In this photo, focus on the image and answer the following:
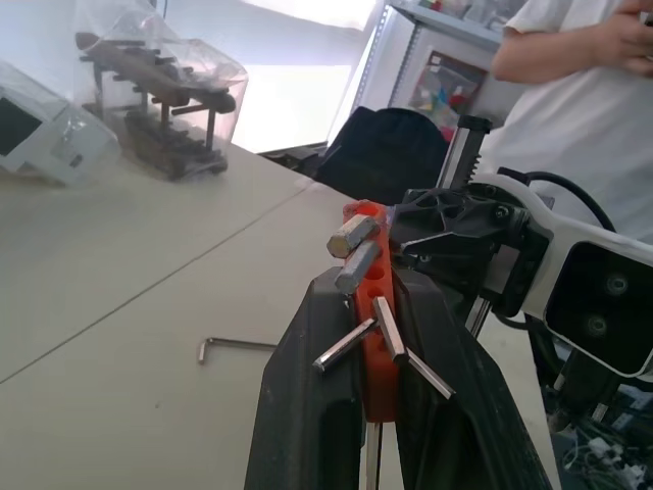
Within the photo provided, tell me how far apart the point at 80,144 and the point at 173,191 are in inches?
4.87

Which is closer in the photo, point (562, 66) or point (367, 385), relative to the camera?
point (367, 385)

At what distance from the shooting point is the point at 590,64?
69.8 centimetres

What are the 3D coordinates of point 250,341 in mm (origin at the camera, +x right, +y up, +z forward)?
(-65, -79, 338)

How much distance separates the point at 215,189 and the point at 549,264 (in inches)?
19.57

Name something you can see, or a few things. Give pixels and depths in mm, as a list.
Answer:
- holder (377, 336): 70 mm
- white shirt (581, 112): 721 mm

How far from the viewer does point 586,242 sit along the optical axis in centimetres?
15.2

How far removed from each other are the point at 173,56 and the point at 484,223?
1.672ft

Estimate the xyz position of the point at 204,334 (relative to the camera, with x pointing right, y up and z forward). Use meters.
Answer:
(-0.102, -0.072, 0.331)

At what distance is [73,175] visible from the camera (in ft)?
1.442

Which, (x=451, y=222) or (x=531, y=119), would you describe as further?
(x=531, y=119)

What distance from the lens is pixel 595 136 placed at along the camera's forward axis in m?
0.712

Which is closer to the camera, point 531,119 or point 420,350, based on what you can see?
point 420,350

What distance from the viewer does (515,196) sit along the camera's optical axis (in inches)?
6.84

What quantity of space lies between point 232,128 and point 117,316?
14.96 inches

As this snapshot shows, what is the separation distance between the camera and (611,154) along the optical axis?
0.711 m

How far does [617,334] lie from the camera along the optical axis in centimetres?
14.3

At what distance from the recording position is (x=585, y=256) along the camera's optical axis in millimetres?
151
